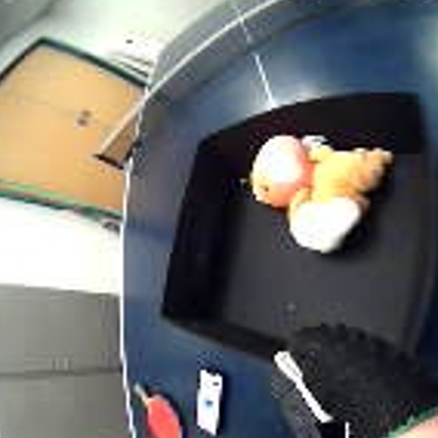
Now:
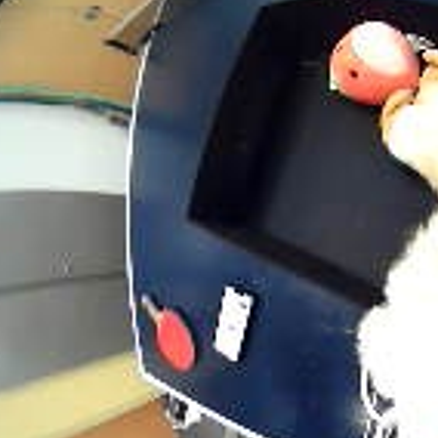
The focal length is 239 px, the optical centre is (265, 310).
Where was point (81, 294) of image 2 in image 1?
[80, 385]
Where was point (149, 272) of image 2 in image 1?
[138, 363]
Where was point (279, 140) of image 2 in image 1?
[227, 247]
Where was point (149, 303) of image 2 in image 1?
[141, 390]
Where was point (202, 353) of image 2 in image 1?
[188, 433]
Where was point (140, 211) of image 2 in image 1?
[129, 308]
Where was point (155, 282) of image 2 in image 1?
[144, 371]
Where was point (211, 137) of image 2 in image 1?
[171, 254]
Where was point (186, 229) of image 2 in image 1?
[160, 325]
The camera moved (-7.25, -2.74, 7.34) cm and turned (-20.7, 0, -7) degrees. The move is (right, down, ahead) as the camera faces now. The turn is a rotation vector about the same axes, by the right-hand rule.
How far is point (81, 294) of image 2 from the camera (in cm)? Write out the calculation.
Match in image 1: (80, 385)
Lens distortion: too large to triangulate
Depth by eye: about 94.6 cm
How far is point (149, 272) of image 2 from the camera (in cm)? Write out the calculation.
Match in image 1: (138, 363)
Lens distortion: too large to triangulate
Depth by eye: about 63.1 cm
